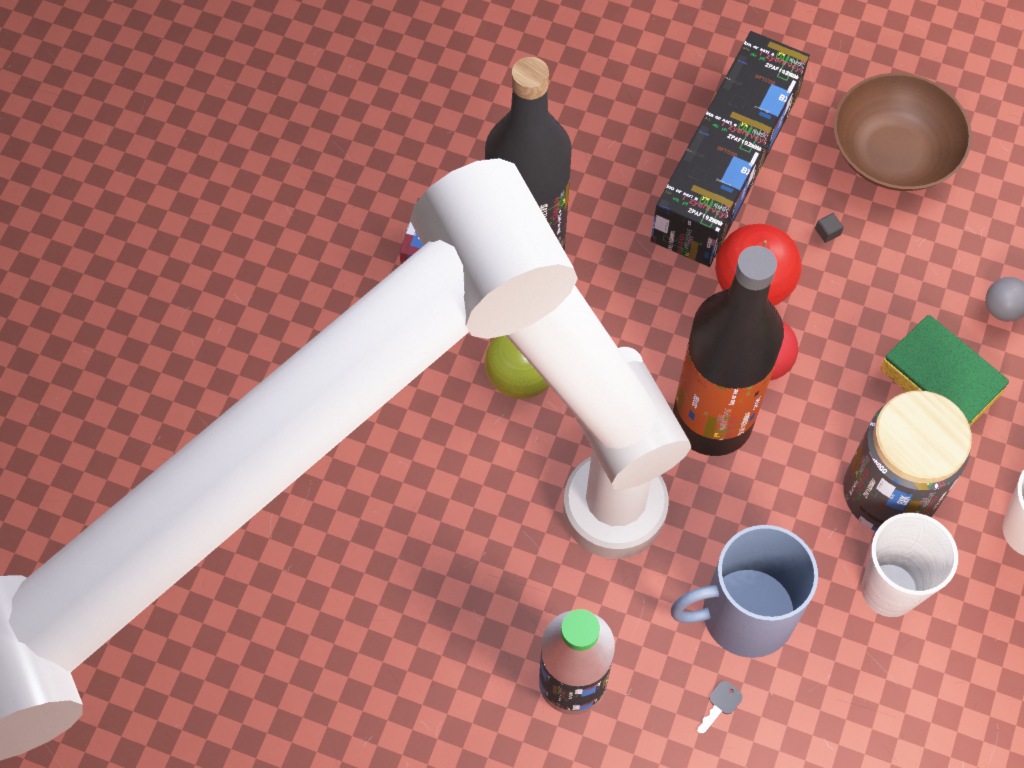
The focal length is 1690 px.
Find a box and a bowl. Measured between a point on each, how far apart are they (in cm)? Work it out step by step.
Box: pixel (729, 148), depth ≈ 161.0 cm
Bowl: pixel (902, 131), depth ≈ 169.9 cm
Difference across the image ≈ 18.8 cm
Depth difference = 169.9 − 161.0 = 8.9 cm
Straight-line distance = √(difference across the image² + depth difference²) = √(18.8² + 8.9²) = 20.8 cm
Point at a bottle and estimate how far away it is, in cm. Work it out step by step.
Position in the image: (730, 358)
Edges: (690, 336), (774, 364)
Span in pixels = √((774 − 690)² + (364 − 336)²) = 89 px
True span ≈ 7.3 cm
Depth = focal length × true span / span in pixels = 1690 × 7.3 / 89 = 138.6 cm
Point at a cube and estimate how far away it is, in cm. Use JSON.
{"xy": [829, 228], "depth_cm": 163.5}
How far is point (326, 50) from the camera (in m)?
1.741
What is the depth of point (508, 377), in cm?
153.1
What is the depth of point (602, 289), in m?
1.627
